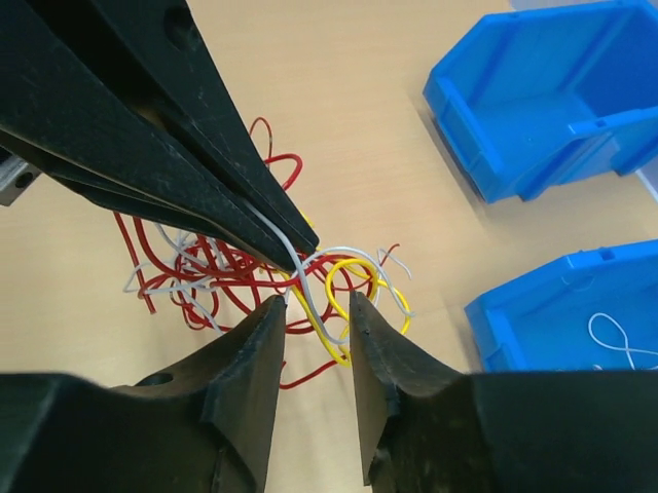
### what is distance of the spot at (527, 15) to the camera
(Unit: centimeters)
~38.4 cm

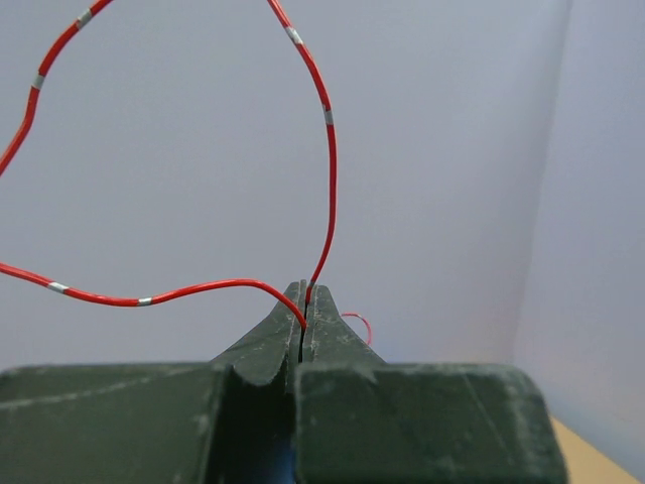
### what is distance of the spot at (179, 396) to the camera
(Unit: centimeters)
~3.3 cm

